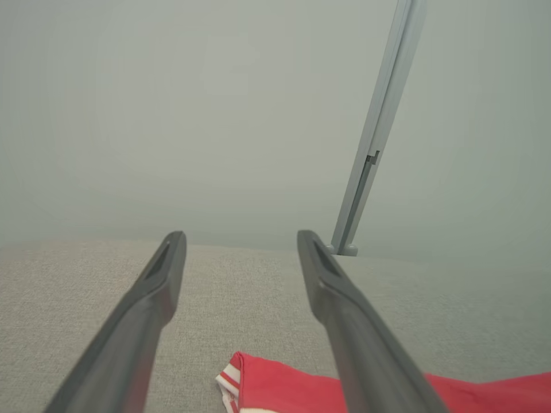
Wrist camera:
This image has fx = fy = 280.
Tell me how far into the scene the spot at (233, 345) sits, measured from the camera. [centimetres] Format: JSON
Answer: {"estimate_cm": 25.1}
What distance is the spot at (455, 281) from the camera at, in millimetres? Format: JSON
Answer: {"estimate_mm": 456}
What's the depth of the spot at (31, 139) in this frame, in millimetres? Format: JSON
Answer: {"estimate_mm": 578}
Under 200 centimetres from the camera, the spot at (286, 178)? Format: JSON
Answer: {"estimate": true}
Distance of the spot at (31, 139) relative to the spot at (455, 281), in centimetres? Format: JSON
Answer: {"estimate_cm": 88.8}
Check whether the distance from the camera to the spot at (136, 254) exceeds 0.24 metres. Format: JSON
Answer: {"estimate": true}
